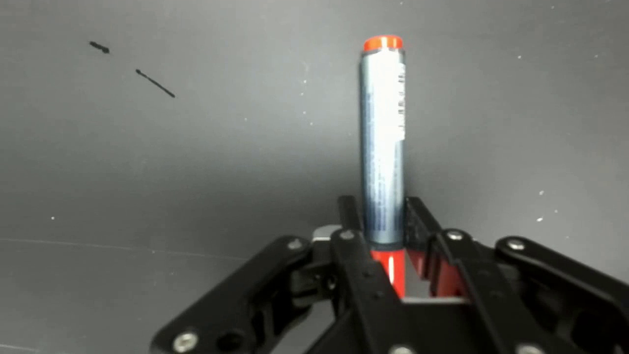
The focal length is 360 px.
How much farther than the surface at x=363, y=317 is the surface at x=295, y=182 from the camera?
102mm.
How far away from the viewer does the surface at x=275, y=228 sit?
184mm.
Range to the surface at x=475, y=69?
176mm.
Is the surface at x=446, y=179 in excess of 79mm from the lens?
Yes.
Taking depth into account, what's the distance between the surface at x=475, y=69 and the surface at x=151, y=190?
172mm.
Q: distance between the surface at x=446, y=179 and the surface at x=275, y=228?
90mm.
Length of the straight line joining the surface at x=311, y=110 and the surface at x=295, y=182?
37mm.
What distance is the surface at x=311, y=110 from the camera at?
179mm.
